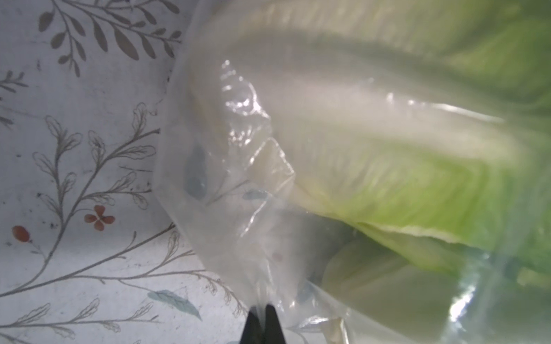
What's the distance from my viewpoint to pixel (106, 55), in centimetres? Depth: 10.6 centimetres.
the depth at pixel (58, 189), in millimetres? It's 104 millimetres away.
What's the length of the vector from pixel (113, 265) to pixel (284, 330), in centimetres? Somewhere around 11.5 centimetres.
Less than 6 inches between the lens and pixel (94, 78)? Yep.
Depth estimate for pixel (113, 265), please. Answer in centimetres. I'd estimate 11.6 centimetres.
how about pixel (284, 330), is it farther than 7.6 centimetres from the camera Yep.
